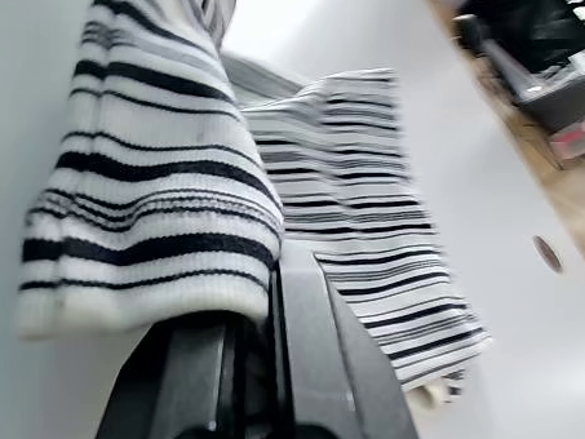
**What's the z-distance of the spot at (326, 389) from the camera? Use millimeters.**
It's roughly 57 millimeters from the lens.

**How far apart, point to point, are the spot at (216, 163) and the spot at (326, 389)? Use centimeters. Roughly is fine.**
My estimate is 5 centimeters.

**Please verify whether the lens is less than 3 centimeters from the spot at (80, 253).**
no

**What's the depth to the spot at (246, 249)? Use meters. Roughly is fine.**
That's 0.07 meters.

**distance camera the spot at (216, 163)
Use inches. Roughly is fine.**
I'd say 3 inches.

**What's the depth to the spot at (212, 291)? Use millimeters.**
Estimated at 63 millimeters.

